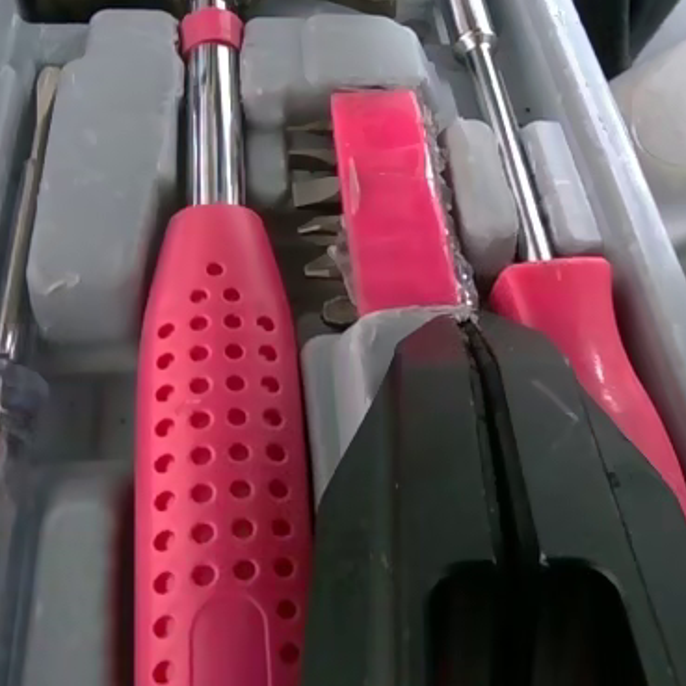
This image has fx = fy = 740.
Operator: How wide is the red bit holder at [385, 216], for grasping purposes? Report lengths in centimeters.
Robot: approx. 1.6 cm
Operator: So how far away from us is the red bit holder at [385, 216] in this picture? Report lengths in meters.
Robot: approx. 0.115 m
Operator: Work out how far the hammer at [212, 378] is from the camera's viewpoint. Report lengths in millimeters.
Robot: approx. 94 mm
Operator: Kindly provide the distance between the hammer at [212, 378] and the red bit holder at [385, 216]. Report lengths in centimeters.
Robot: approx. 3.7 cm
